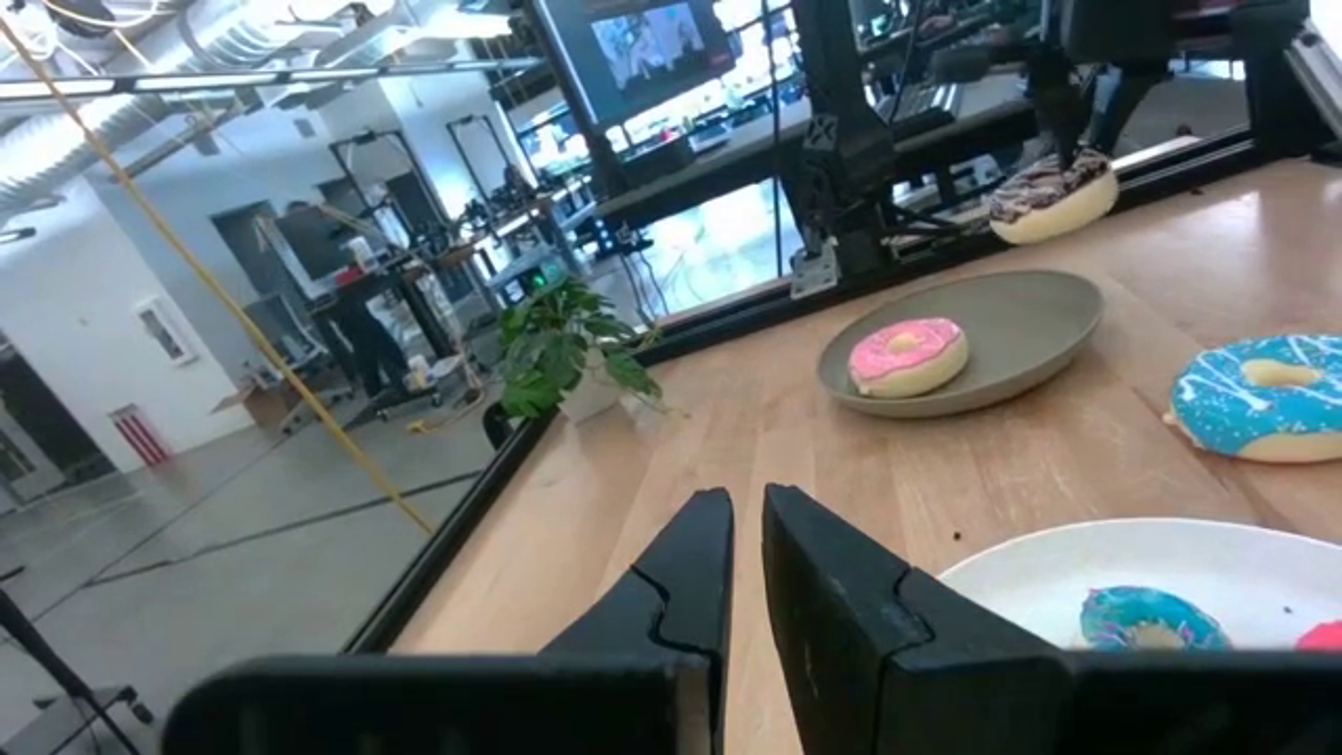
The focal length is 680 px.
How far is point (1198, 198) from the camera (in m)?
0.56
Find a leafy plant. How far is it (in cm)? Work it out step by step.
Location: (567, 326)
Edge pixels: (506, 353), (637, 337)
Apparent size = sqrt((637 - 506)^2 + (353 - 337)^2) = 132 px
Actual size ≈ 13.0 cm
Distance = focal length * actual size / apparent size = 680 * 13.0 / 132 = 67.0 cm
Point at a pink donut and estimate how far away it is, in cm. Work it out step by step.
Location: (906, 359)
Edge pixels: (850, 373), (966, 344)
Apparent size = sqrt((966 - 850)^2 + (373 - 344)^2) = 120 px
Actual size ≈ 7.9 cm
Distance = focal length * actual size / apparent size = 680 * 7.9 / 120 = 44.8 cm
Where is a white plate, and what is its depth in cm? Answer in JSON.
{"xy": [1254, 575], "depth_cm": 24.5}
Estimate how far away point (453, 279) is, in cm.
399.1
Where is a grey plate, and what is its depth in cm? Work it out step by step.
Location: (1028, 313)
Edge pixels: (821, 377), (1102, 315)
Apparent size = sqrt((1102 - 821)^2 + (377 - 315)^2) = 288 px
Actual size ≈ 19.0 cm
Distance = focal length * actual size / apparent size = 680 * 19.0 / 288 = 44.9 cm
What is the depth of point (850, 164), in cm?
62.8
